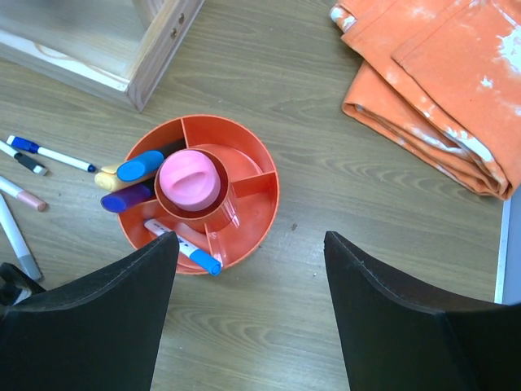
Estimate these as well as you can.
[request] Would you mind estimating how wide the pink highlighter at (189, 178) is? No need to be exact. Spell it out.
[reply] four centimetres
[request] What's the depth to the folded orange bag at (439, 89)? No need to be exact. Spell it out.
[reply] thirty-nine centimetres
